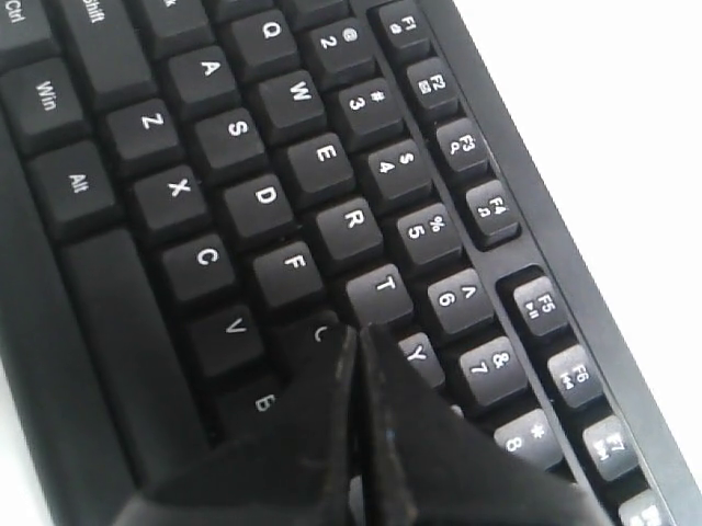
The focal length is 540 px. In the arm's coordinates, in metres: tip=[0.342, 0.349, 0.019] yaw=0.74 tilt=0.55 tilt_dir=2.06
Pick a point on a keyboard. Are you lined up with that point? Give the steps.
Keyboard: at (239, 175)
Where the gripper would land: (348, 387)
Offset right in the picture ~ -0.029 m
Offset up in the picture ~ 0.053 m
Picture right, in the arm's axes = (cos(yaw), sin(yaw)) = (cos(0.74), sin(0.74)) = (0.738, 0.674)
Picture up, in the arm's axes = (-sin(yaw), cos(yaw)) = (-0.674, 0.738)
Move = offset right * picture right + offset up * picture up = -0.029 * (0.738, 0.674) + 0.053 * (-0.674, 0.738) = (-0.057, 0.020) m
Goal = tip + move = (0.342, 0.349) + (-0.057, 0.020) = (0.285, 0.369) m
Distance to move = sqrt((-0.057)**2 + 0.020**2) = 0.060 m
Lined up (within 0.02 m)? 0.060 >= 0.02, so no
